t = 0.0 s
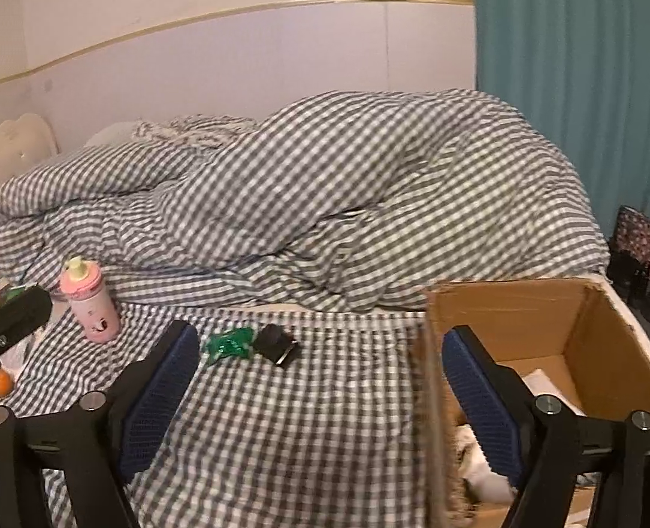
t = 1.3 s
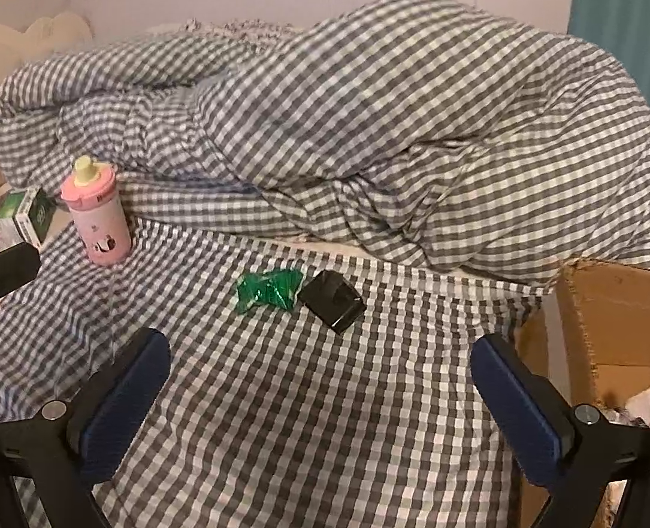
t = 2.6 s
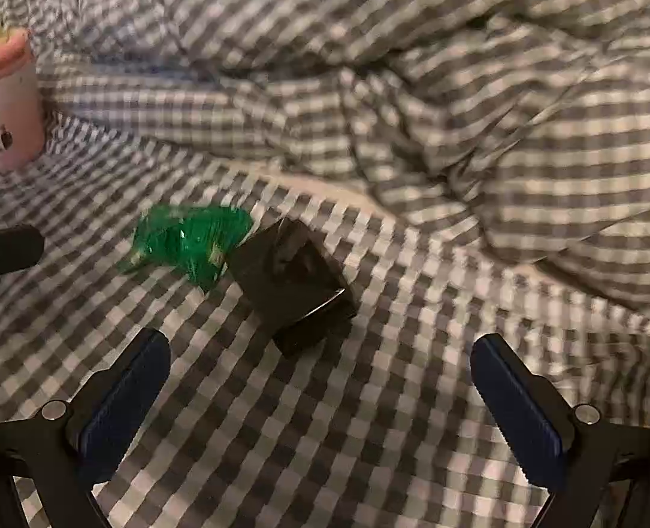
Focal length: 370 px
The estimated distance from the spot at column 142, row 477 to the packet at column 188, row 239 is 0.13 m.
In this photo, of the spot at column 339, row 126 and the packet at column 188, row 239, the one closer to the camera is the packet at column 188, row 239.
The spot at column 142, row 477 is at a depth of 0.13 m.
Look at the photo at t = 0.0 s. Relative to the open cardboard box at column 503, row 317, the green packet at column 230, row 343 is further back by 0.12 m.
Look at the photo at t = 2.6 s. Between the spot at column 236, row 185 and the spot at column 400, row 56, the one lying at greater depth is the spot at column 236, row 185.
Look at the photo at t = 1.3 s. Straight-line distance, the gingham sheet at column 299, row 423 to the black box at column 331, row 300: 0.14 m.
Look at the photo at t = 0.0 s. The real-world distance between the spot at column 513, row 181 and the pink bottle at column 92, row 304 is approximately 0.74 m.
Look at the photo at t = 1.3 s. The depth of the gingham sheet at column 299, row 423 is 0.33 m.
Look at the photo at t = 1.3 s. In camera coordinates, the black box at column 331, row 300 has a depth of 0.41 m.
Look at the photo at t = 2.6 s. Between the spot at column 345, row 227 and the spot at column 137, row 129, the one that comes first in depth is the spot at column 345, row 227.
